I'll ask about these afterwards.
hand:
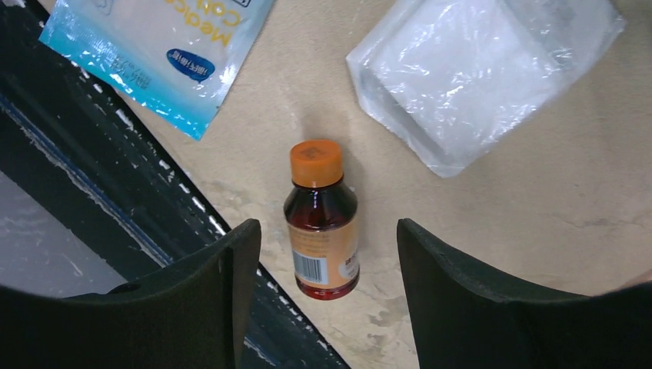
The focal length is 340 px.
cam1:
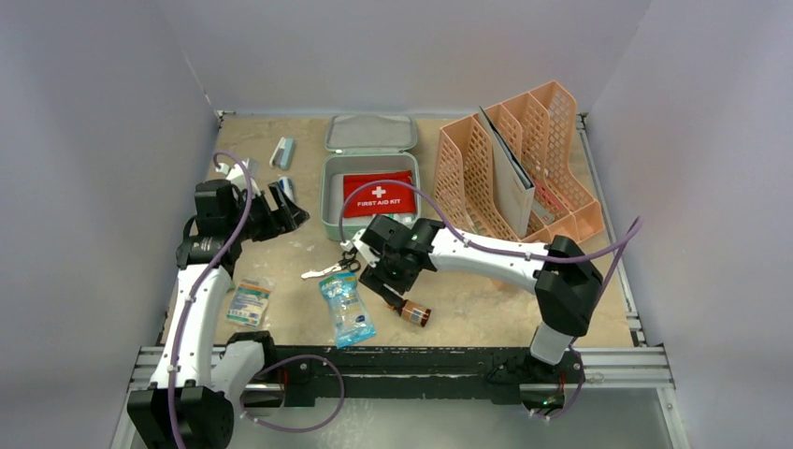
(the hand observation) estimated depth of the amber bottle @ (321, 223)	7.3 inches
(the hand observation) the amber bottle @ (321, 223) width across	1.6 inches
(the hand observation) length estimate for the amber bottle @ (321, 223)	4.0 inches
